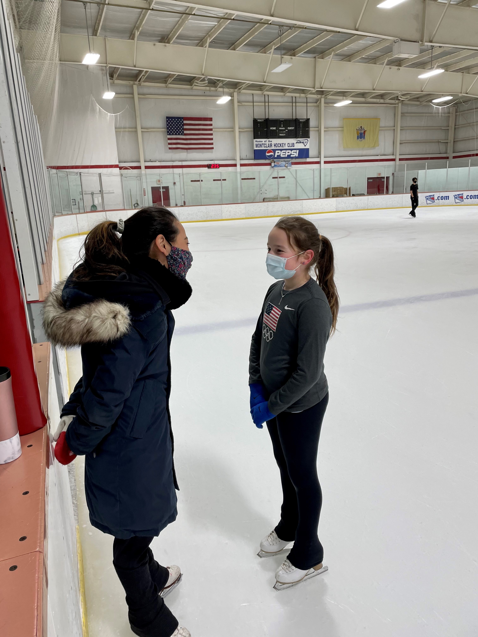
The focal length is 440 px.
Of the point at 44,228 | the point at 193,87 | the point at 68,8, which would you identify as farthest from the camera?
the point at 193,87

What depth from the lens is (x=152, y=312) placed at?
109 centimetres

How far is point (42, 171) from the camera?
272 inches

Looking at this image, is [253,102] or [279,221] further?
[253,102]

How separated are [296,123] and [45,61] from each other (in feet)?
59.6

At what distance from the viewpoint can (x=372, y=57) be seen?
18953mm

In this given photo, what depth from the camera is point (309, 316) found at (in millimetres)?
1436

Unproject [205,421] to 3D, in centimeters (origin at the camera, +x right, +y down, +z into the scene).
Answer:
(-20, 62, 269)

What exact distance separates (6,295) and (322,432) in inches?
75.4

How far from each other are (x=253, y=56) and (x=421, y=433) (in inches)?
681

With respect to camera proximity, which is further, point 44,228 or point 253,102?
point 253,102

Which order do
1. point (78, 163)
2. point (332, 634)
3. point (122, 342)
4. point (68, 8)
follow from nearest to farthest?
point (122, 342) < point (332, 634) < point (68, 8) < point (78, 163)

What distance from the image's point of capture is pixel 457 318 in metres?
4.34

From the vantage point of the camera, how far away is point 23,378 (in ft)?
3.51

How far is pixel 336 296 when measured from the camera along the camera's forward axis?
1.75 m

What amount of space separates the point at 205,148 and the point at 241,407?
20846mm

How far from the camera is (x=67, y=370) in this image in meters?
3.41

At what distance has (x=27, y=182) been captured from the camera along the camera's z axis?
9.64 feet

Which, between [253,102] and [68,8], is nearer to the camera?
[68,8]

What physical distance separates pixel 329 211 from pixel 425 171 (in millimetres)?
5878

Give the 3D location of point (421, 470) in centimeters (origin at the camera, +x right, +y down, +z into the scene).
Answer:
(89, 74, 216)

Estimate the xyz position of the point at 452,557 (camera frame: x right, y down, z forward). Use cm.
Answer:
(80, 90, 166)

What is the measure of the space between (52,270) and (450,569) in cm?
378
